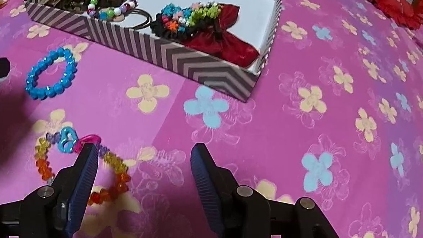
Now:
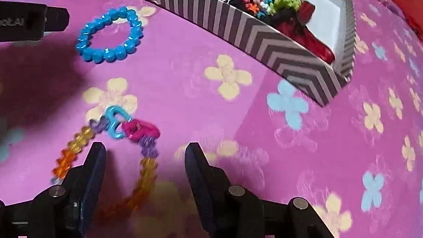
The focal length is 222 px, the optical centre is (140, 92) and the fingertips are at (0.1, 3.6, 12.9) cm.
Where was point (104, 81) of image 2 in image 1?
[47, 114]
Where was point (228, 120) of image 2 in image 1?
[146, 130]
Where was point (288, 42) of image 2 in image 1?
[194, 54]
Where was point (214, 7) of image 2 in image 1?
[128, 37]
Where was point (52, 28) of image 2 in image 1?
[2, 78]
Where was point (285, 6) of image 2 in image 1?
[201, 17]
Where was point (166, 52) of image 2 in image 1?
[96, 81]
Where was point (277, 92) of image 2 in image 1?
[194, 98]
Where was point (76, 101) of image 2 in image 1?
[28, 132]
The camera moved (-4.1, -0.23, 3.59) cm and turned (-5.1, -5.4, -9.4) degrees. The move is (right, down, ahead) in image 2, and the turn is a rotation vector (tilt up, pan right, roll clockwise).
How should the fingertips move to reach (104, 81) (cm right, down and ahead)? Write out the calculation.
In image 1: (47, 114)
Lens distortion: too large to triangulate
Depth ≈ 16.5 cm
Right of the camera = (x - centre x) * depth / focal length = (104 - 140) * 16.5 / 222 = -2.7 cm
Down from the camera = (y - centre y) * depth / focal length = (81 - 92) * 16.5 / 222 = -0.8 cm
Offset = (right, down, depth) - fingertips = (-2.7, -0.8, 16.5) - (0.1, 3.6, 12.9) = (-2.8, -4.4, 3.6) cm
Between the fingers? no
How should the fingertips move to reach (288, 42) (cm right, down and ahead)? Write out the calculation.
In image 1: (194, 54)
Lens distortion: too large to triangulate
Depth ≈ 12.9 cm
Right of the camera ≈ 10.5 cm
Down from the camera ≈ -3.6 cm
Offset = (right, down, depth) - fingertips = (10.5, -3.6, 12.9) - (0.1, 3.6, 12.9) = (10.4, -7.2, 0.0) cm
Between the fingers? no
